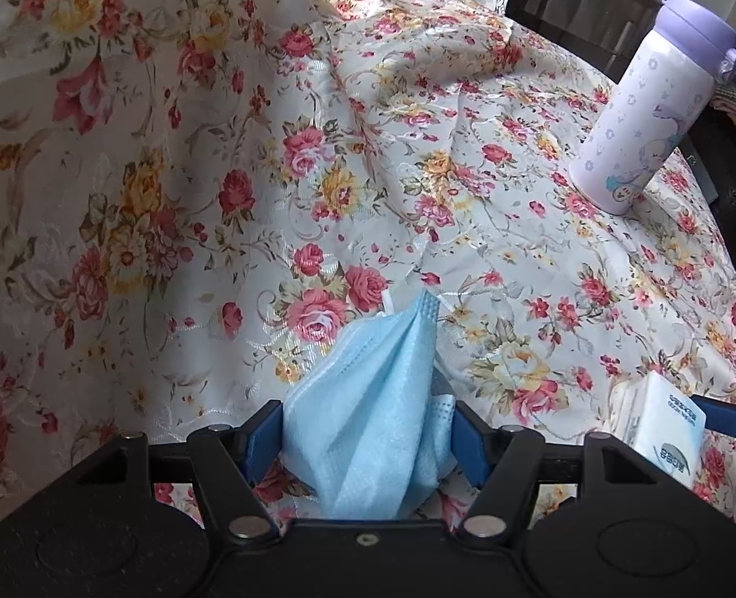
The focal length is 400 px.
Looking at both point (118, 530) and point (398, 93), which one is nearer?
point (118, 530)

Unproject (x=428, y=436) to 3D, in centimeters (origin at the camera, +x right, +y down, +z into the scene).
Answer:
(2.0, 4.5, 12.3)

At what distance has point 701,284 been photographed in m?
0.236

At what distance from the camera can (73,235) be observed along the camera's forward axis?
0.104m

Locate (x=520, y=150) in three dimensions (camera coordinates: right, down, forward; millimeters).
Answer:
(116, -114, 274)

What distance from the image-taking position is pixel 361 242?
20.1cm

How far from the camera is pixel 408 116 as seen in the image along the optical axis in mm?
276

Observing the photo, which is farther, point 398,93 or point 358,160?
point 398,93

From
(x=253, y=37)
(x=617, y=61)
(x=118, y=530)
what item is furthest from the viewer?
(x=617, y=61)

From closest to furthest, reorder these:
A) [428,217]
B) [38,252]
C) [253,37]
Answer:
[38,252] < [253,37] < [428,217]

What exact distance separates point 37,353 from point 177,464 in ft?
0.208

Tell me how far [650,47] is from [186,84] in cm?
26.8

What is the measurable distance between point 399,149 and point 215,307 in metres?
0.160

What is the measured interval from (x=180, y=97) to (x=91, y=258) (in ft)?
0.247

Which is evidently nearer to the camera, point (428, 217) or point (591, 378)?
point (591, 378)

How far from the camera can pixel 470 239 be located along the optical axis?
0.216 meters

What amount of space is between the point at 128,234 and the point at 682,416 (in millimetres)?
260

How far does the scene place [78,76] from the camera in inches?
3.41

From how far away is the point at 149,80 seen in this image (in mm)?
117

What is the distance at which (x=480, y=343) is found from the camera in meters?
0.181

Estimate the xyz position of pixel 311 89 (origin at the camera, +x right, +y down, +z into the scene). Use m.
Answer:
(-0.032, -0.118, 0.201)

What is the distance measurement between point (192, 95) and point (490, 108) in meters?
0.249

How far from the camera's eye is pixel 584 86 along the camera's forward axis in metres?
0.387
